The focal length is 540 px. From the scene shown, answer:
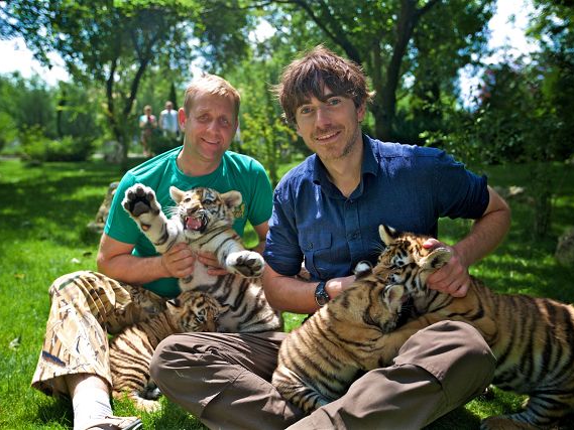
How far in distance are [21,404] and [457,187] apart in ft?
8.73

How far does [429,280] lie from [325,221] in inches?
25.5

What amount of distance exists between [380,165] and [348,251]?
48cm

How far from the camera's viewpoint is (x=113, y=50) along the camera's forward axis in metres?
18.1

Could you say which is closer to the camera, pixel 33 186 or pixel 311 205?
pixel 311 205

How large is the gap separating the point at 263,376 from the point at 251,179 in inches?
53.5

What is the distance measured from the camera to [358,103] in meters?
2.89

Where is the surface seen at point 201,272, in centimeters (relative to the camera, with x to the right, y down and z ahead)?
(-55, 37, 346)

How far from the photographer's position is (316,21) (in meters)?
11.0

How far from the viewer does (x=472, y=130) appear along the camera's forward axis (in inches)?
275

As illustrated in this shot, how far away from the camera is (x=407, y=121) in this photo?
54.8ft

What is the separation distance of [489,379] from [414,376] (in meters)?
0.37

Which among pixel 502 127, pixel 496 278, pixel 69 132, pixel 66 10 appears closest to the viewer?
pixel 496 278

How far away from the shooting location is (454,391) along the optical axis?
86.4 inches

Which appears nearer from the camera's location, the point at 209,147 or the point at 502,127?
the point at 209,147

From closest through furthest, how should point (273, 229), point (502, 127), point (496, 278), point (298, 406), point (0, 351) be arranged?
point (298, 406)
point (273, 229)
point (0, 351)
point (496, 278)
point (502, 127)

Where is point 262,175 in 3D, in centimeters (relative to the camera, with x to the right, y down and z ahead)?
(-17, -27, 371)

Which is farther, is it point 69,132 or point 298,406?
point 69,132

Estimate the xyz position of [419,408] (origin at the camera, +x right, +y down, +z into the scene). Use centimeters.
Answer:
(52, 77, 216)

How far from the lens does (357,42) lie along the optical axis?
1370 centimetres

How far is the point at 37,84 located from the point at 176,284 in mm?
52347

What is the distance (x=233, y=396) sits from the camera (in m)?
2.53

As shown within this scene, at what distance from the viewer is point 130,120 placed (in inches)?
702
